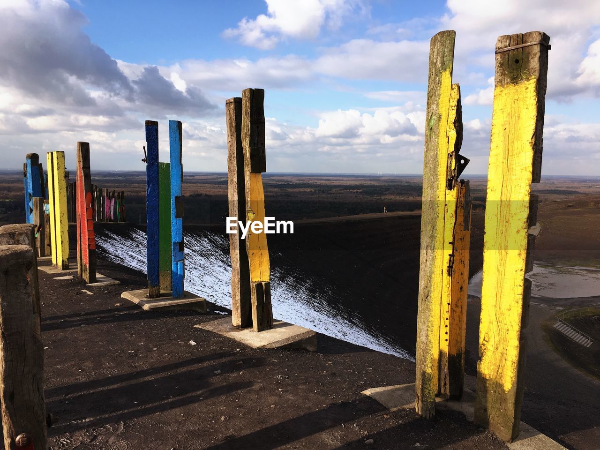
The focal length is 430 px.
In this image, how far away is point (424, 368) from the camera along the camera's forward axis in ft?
11.5

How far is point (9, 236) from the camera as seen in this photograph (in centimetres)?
252

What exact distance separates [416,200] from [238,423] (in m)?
58.1

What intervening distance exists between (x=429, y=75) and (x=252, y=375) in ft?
10.6

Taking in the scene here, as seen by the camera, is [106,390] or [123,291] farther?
[123,291]

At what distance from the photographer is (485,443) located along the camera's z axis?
3178 mm

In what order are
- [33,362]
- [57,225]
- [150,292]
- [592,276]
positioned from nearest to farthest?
[33,362] < [150,292] < [57,225] < [592,276]

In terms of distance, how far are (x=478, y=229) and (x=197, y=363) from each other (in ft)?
103

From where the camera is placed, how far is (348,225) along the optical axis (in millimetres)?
24188

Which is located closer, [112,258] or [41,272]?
[41,272]

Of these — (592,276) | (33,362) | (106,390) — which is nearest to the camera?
(33,362)

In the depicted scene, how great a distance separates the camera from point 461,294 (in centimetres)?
360

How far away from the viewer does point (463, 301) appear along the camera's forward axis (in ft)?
11.9

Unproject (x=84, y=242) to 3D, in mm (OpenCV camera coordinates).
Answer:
(-3929, 321, 7910)

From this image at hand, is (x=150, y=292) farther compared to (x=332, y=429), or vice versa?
(x=150, y=292)

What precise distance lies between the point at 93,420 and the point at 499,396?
10.5ft

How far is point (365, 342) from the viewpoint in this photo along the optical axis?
35.0 ft

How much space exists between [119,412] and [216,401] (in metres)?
0.81

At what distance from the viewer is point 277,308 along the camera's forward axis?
38.6ft

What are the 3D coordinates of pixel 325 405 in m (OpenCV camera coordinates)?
(0.22, 1.59, 3.82)

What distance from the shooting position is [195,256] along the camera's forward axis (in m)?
14.5

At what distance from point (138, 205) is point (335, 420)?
36617 mm

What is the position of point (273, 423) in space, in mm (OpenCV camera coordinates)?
(-214, 1607, 3502)
